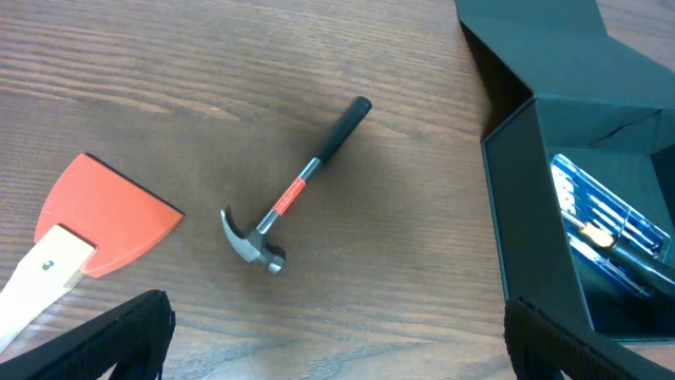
### If someone looks at this photo as it is, which side, left or right, should they search for the orange scraper?
Left

### From the camera's view, to which side is the orange scraper displaced from the gripper, left or right?
Left

